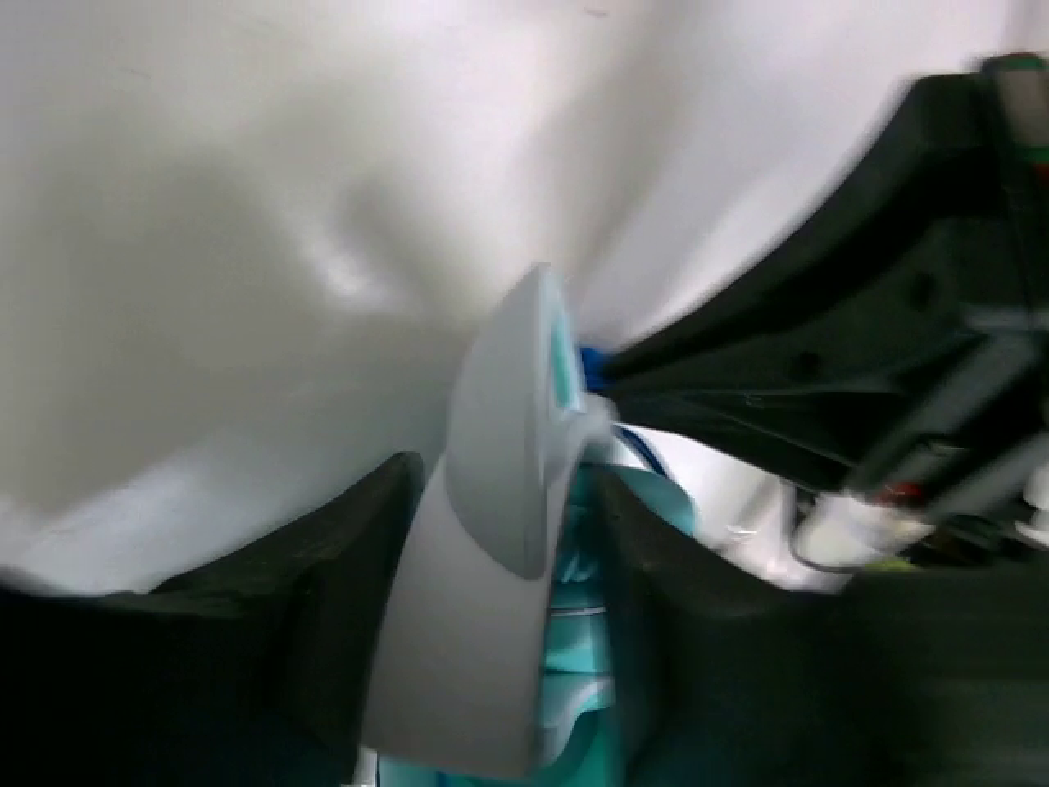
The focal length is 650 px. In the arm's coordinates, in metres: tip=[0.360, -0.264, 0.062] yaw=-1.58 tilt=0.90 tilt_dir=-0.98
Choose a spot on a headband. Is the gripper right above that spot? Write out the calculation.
Headband: at (492, 492)
Going straight down, the gripper lands at: (379, 409)
Error right in the picture ≈ -0.019 m, after correcting for the viewing angle (in raw pixels, the point is right of the landing spot)
Error up in the picture ≈ 0.012 m, after correcting for the viewing angle (in raw pixels, the point is below the landing spot)
Picture right, in the arm's axes = (cos(yaw), sin(yaw)) = (cos(-1.58), sin(-1.58)) = (-0.009, -1.000)
Picture up, in the arm's axes = (-sin(yaw), cos(yaw)) = (1.000, -0.009)
Move = error right × picture right + error up × picture up = -0.019 × (-0.009, -1.000) + 0.012 × (1.000, -0.009) = (0.012, 0.019) m
Goal = tip + move = (0.360, -0.264) + (0.012, 0.019) = (0.372, -0.245) m
Length of the move = √(0.012² + 0.019²) = 0.022 m
Lined up (within 0.02 m)? 0.022 ≥ 0.02, so no
